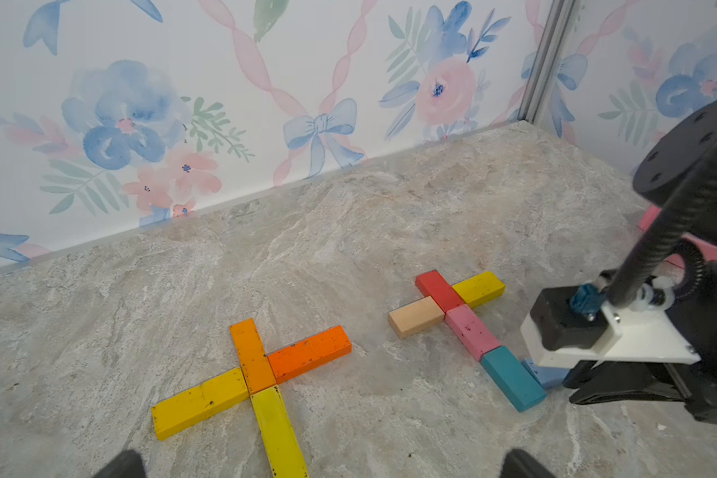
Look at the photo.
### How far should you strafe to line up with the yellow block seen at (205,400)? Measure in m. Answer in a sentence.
The left/right gap between the gripper fingers and the yellow block seen at (205,400) measures 0.117 metres to the left.

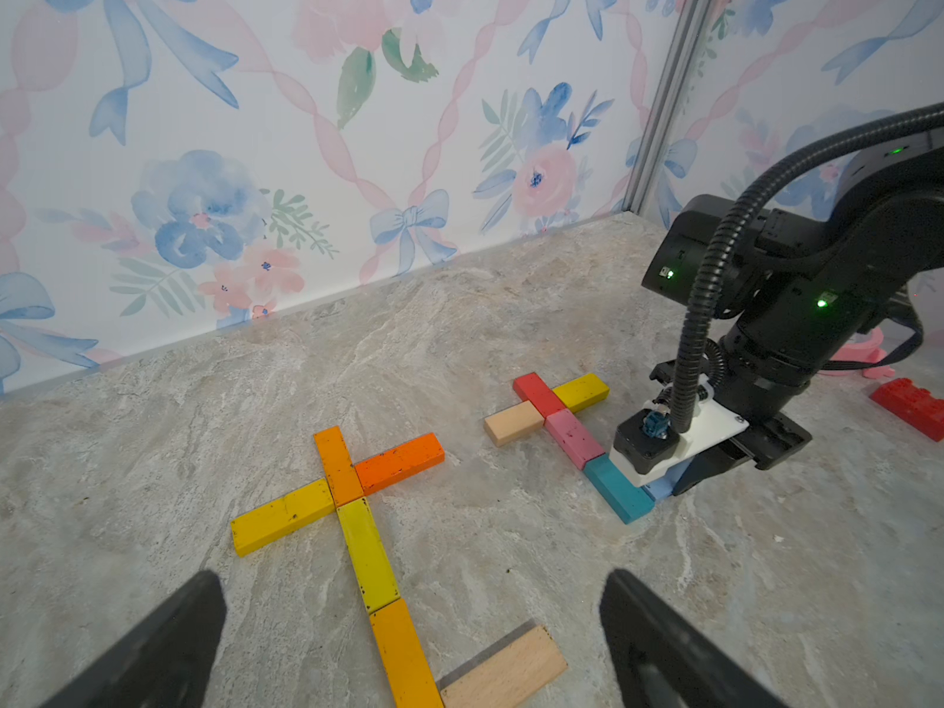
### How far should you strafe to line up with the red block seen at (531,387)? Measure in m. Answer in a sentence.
The left/right gap between the gripper fingers and the red block seen at (531,387) measures 0.136 metres to the right.

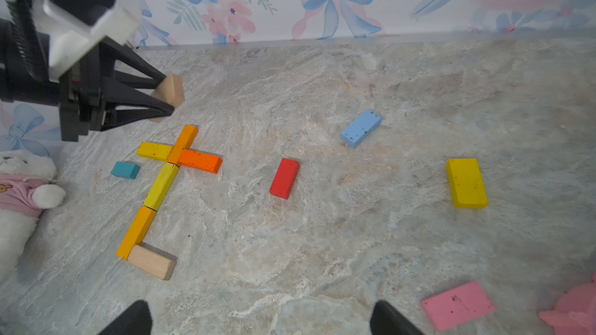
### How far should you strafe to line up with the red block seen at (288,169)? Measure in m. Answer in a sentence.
The left/right gap between the gripper fingers and the red block seen at (288,169) measures 0.038 metres to the right.

